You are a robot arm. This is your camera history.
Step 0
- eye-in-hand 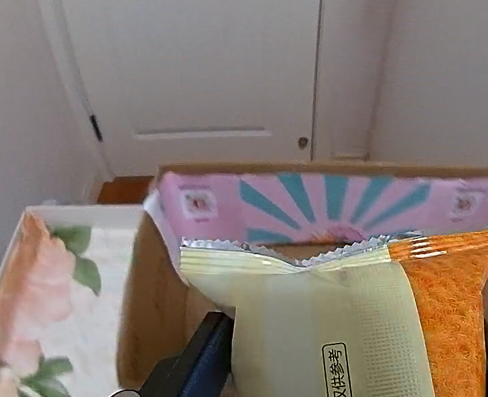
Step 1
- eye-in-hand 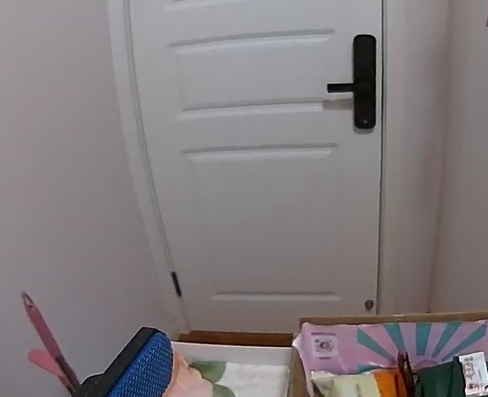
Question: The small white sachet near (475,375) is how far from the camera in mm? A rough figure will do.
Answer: 323

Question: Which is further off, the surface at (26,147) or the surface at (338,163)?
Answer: surface at (338,163)

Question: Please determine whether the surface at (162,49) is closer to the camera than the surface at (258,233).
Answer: yes

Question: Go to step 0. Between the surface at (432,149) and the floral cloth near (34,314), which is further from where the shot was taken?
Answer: surface at (432,149)

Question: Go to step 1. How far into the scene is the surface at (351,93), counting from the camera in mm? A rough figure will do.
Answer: 1114

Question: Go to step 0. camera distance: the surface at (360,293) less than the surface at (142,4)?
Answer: yes

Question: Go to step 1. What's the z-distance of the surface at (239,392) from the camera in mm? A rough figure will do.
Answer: 469

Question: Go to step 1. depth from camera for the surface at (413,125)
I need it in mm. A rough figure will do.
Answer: 1112

